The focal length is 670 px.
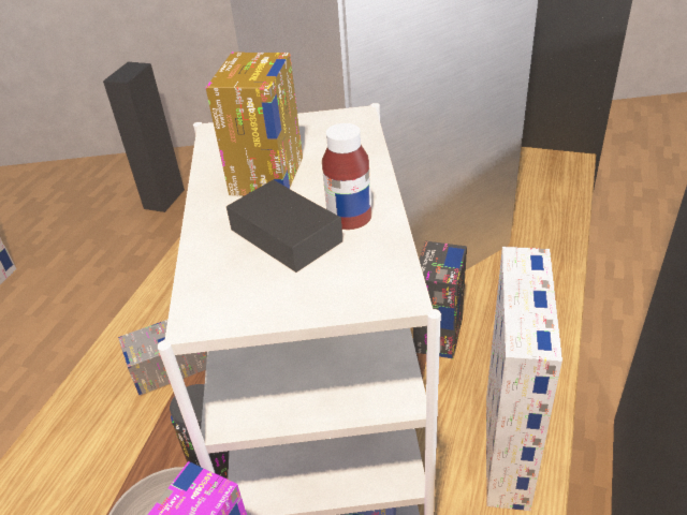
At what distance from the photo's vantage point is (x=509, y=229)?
4.066 ft

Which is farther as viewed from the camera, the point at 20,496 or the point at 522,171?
the point at 522,171

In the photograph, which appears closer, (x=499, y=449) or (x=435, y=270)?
(x=499, y=449)

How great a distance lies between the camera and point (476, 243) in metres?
1.196

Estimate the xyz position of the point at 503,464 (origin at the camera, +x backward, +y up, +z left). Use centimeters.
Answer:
(-80.2, -24.6, -19.1)

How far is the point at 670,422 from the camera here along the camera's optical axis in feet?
4.198

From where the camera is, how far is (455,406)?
992 millimetres

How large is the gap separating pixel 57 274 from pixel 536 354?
2477 millimetres

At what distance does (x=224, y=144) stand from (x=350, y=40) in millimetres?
252

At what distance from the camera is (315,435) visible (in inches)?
24.82

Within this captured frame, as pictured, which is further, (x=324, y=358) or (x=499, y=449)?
(x=499, y=449)

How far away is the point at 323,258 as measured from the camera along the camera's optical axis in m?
0.607

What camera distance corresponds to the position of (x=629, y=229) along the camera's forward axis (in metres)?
2.719

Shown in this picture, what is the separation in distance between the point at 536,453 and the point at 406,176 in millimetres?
429

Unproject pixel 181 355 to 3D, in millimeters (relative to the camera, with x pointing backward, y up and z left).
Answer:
(-1037, -151, 249)

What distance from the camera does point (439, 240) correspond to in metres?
1.127

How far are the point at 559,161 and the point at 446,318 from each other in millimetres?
640
